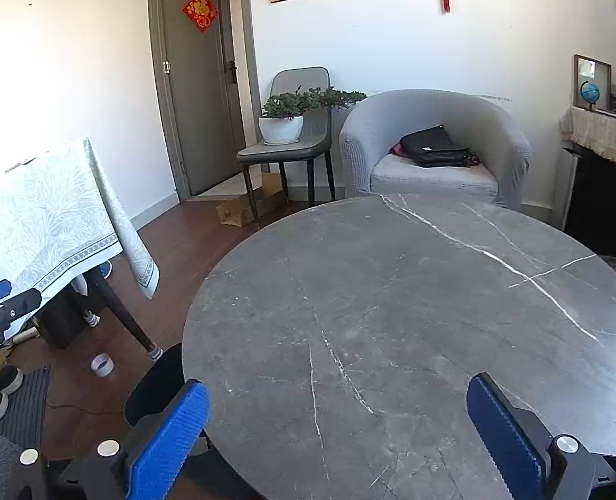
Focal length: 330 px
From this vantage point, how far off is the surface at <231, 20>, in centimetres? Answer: ~241.6 cm
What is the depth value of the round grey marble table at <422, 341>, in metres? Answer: ~0.228 m
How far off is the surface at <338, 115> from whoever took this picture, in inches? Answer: ~64.7 in
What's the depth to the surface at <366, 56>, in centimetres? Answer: ~148.5 cm
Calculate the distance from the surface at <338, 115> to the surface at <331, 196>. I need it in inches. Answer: ~20.0 in
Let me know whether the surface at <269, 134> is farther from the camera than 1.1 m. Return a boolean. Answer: true
